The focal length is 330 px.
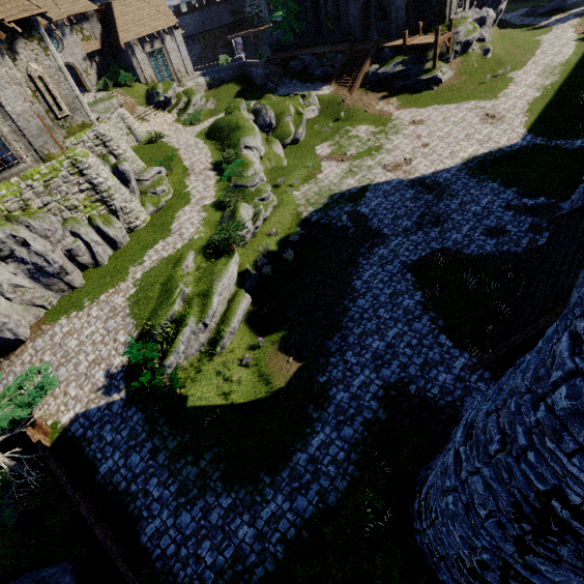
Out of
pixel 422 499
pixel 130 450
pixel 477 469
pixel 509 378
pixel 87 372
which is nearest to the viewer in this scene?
pixel 509 378

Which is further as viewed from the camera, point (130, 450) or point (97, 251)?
point (97, 251)

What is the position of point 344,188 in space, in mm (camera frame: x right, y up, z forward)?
(3615, 7187, 23138)

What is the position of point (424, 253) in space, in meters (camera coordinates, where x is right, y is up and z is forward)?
(6.92, 2.05, 17.65)

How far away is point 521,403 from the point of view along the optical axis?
14.5 ft

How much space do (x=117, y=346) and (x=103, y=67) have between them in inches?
1404

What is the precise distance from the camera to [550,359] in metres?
3.99

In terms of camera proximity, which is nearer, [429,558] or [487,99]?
[429,558]

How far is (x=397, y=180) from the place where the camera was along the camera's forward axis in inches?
886

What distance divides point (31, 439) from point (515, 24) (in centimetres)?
6314

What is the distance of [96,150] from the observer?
68.9 feet

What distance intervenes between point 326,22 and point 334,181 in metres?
28.9

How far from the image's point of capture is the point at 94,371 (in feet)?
46.1

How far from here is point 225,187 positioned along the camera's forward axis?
22.9 metres

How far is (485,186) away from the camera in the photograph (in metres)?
20.6

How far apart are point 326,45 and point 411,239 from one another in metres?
34.0

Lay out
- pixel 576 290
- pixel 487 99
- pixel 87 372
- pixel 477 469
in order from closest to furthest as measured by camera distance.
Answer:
pixel 477 469 → pixel 576 290 → pixel 87 372 → pixel 487 99

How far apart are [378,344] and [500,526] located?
9115mm

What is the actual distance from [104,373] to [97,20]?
38441 millimetres

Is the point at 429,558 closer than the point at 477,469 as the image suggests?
No

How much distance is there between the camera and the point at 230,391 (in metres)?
13.7

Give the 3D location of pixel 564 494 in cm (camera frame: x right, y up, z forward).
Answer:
(316, -234, 397)

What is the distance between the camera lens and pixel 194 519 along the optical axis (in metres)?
11.0
